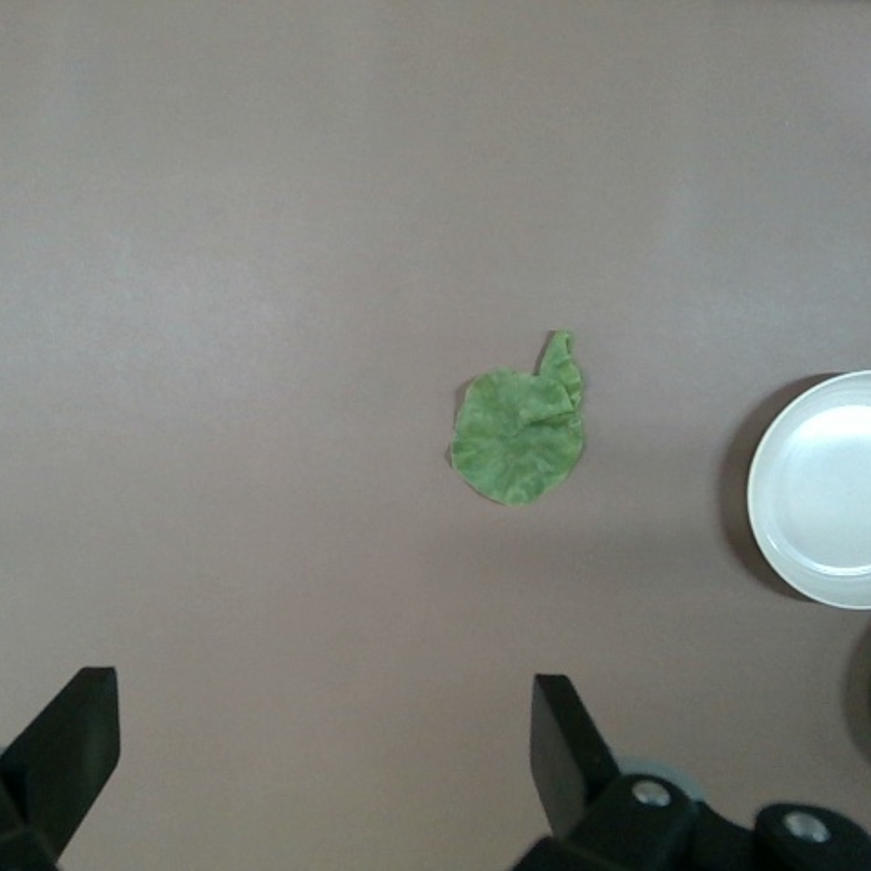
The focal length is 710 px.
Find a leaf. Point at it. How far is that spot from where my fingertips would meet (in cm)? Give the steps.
Where the fingertips would meet: pixel (326, 709), depth ~ 16.4 cm
Leaf: pixel (519, 425), depth ~ 58.8 cm
Ahead = object depth - fingertip depth = 58.8 - 16.4 = 42.4 cm
Right of the fingertips ~ 13.5 cm
Down from the fingertips ~ -7.7 cm
Total distance = sqrt(ahead**2 + right**2 + down**2) = sqrt(42.4**2 + 13.5**2 + (-7.7)**2) = 45.2 cm
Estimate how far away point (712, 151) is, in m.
0.574
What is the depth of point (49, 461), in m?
0.605
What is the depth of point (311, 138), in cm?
57.8
